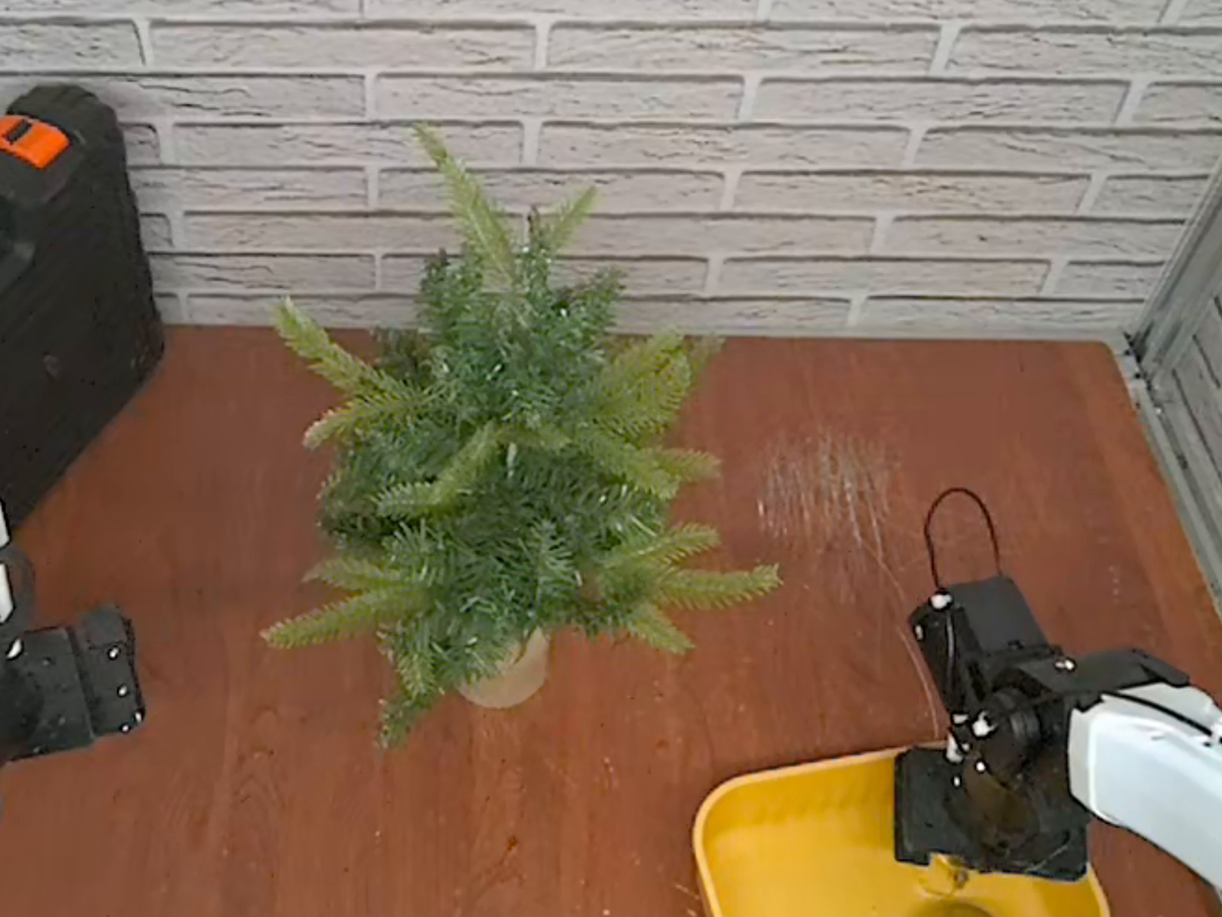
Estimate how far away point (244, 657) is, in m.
1.02
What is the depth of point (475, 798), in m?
0.95
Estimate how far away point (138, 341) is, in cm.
113.9
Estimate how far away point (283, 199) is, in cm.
116.5
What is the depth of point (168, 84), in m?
1.08
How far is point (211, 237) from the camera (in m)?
1.20
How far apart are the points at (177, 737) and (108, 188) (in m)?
0.41
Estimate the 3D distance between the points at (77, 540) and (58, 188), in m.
0.29
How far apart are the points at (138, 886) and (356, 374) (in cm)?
38.6
